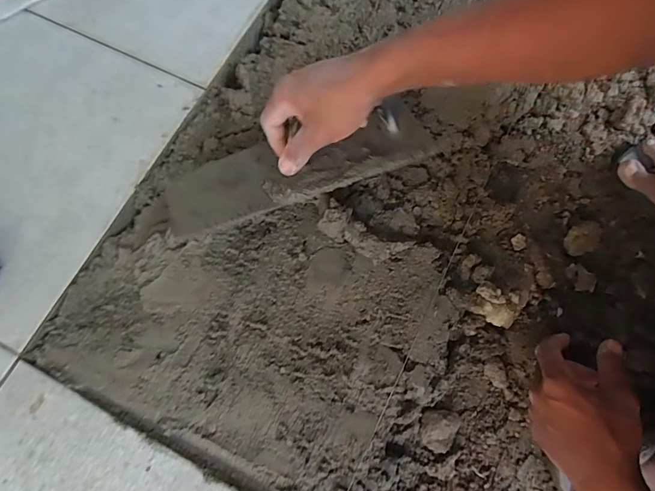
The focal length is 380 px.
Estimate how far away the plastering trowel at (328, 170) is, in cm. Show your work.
Edge pixels: (168, 211), (421, 124)
Real size ≈ 29.5 cm
Size in the image = sqrt((421 - 168)^2 + (211 - 124)^2) = 268 px
Depth = focal length * real size / size in the image = 380 * 29.5 / 268 = 41.8 cm
